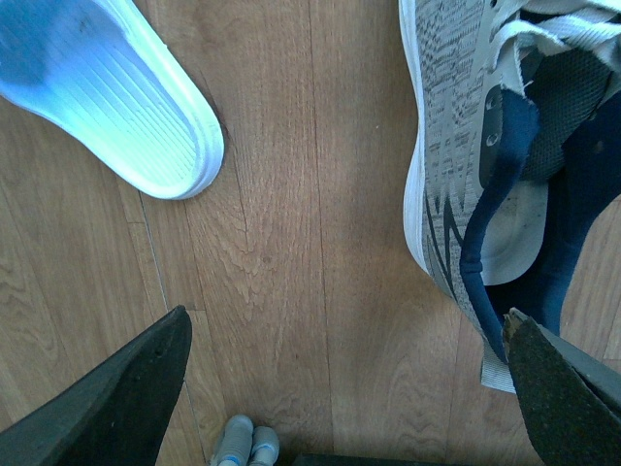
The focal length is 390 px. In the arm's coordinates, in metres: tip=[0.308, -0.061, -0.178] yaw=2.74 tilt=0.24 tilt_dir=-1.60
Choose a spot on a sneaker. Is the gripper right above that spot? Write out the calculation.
Sneaker: at (456, 146)
Spot straight below the gripper: (343, 193)
Gap right in the image ≈ 0.049 m
Gap up in the image ≈ 0.041 m
Image right, in the arm's axes = (cos(yaw), sin(yaw)) = (cos(2.74), sin(2.74)) = (-0.920, 0.391)
Image up, in the arm's axes = (-sin(yaw), cos(yaw)) = (-0.391, -0.920)
Move = gap right × image right + gap up × image up = 0.049 × (-0.920, 0.391) + 0.041 × (-0.391, -0.920) = (-0.061, -0.019) m
Goal = tip + move = (0.308, -0.061) + (-0.061, -0.019) = (0.247, -0.080) m
Length of the move = √((-0.061)² + (-0.019)²) = 0.064 m
Lined up (within 0.02 m)? 0.064 ≥ 0.02, so no
